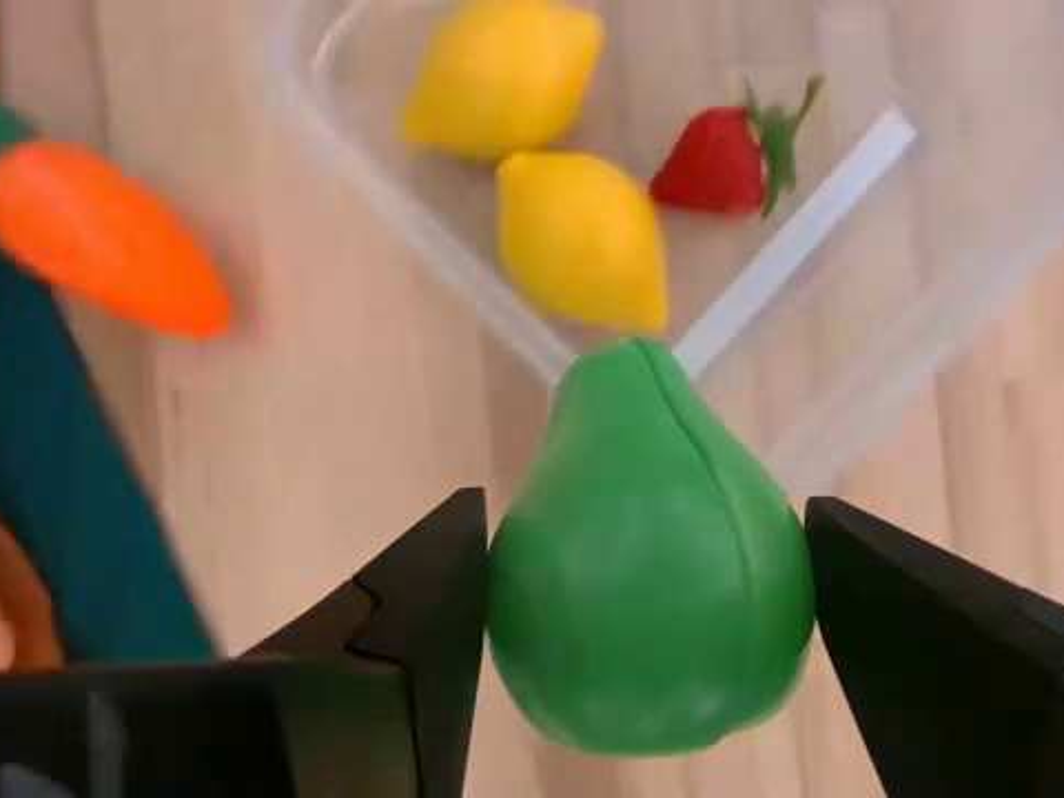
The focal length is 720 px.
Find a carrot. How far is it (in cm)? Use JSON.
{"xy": [96, 227], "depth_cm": 19.8}
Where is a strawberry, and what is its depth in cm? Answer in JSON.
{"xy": [721, 162], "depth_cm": 20.7}
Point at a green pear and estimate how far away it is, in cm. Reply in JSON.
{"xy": [646, 544], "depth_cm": 9.5}
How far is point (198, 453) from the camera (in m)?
0.23
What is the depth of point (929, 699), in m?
0.08
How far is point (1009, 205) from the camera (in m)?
0.23
